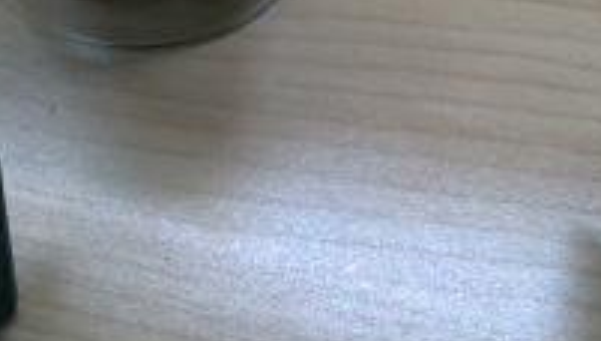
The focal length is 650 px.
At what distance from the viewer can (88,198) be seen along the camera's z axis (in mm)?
141

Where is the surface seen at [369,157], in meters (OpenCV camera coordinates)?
(0.015, -0.003, 0.148)

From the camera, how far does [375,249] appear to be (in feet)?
0.46

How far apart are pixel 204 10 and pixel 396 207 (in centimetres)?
6.3

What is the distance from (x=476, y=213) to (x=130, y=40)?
0.09 metres

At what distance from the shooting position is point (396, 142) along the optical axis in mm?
149

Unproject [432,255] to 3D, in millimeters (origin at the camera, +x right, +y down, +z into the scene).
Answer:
(27, 18, 138)

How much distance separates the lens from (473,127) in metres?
0.15

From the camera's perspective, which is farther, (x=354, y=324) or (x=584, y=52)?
(x=584, y=52)

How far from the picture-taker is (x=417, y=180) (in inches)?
5.73

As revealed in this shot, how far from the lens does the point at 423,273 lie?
0.449 feet

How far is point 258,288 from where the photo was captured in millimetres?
134

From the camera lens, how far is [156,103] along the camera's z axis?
0.497 ft

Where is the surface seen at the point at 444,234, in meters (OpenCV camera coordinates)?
(0.030, 0.014, 0.140)

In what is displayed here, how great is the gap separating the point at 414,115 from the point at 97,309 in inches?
3.22

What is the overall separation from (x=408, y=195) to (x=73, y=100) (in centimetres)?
8.1

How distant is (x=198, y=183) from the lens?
0.470 ft

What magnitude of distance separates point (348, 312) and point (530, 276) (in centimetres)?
3.9

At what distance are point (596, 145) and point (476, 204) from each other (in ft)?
0.11

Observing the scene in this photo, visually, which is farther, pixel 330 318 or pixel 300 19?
pixel 300 19
